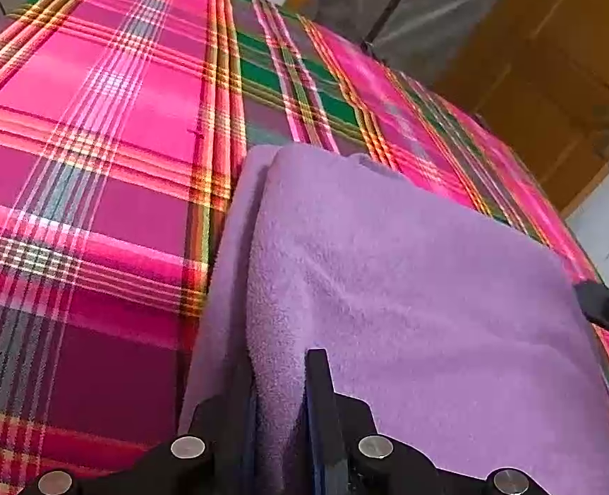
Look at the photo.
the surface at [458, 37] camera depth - 173.6 centimetres.
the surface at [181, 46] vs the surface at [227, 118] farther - The surface at [181, 46].
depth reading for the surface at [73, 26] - 25.2 centimetres.
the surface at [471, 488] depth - 7.1 centimetres.
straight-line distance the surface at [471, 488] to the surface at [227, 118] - 24.5 centimetres.
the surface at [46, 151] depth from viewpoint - 16.8 centimetres.
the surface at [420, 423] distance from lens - 13.4 centimetres.
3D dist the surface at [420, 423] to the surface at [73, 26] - 31.7 centimetres.
